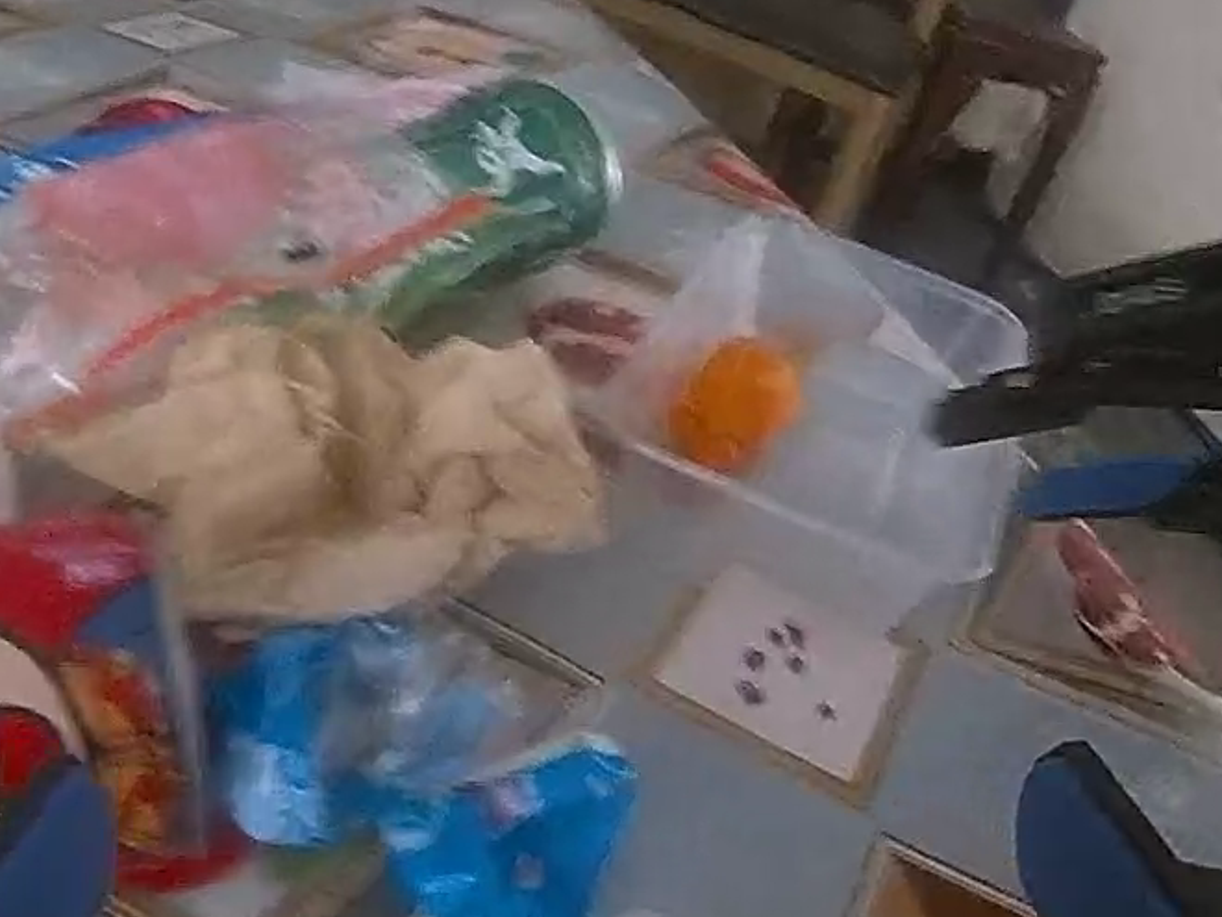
width across the crumpled brown paper near (361,460): 9.9 cm
depth order the green can near (528,182) vs the crumpled brown paper near (361,460) - farther: The green can
the blue wrapper near (454,812) z distance from camera: 20.9 cm
